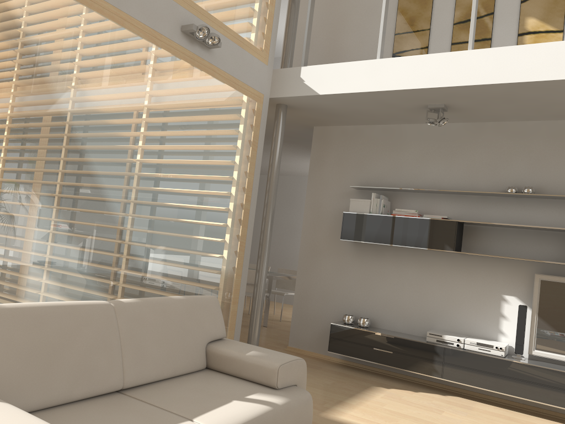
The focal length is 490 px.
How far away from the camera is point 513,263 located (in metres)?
4.67

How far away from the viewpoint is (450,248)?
4.70 metres

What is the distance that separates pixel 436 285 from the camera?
5.01m

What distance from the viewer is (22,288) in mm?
2912

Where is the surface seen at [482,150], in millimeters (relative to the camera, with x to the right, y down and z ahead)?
(2019, -621, 4938)

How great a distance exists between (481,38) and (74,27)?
3.96 metres

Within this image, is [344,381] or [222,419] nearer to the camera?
[222,419]

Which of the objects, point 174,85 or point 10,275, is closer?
point 10,275

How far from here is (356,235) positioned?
5201 millimetres

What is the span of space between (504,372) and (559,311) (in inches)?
29.1

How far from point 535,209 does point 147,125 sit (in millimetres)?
3596

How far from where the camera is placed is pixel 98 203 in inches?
131

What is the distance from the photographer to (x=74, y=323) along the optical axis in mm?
2257

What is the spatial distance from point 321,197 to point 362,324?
154 cm

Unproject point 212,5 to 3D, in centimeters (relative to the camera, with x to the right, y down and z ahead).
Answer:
(-60, -176, 417)

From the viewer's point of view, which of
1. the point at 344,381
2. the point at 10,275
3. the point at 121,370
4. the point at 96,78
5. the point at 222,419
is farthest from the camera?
the point at 344,381

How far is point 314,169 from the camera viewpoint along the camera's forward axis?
5.90m

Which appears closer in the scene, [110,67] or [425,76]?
[110,67]

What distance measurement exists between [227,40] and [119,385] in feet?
10.2

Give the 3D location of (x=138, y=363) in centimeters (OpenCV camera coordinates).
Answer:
(-74, 77, 249)

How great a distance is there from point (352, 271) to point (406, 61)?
2345mm

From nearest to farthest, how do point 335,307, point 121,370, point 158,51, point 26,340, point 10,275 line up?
point 26,340 < point 121,370 < point 10,275 < point 158,51 < point 335,307

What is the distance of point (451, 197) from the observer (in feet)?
16.5
